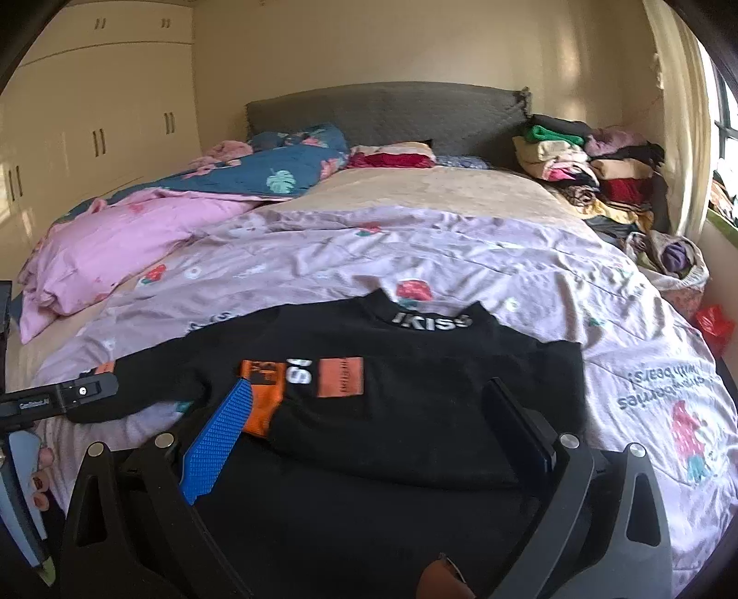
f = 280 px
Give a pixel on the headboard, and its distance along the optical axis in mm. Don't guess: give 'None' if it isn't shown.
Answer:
392,111, 1601 millimetres
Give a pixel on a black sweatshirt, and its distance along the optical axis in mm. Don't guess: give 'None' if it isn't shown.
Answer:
414,359, 280 millimetres
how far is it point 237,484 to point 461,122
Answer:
2037 millimetres
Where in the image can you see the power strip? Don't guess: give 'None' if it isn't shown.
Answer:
None
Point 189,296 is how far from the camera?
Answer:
409 millimetres
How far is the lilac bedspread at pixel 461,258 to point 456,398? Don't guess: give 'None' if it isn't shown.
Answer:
313 millimetres
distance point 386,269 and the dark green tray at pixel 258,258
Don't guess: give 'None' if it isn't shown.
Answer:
None
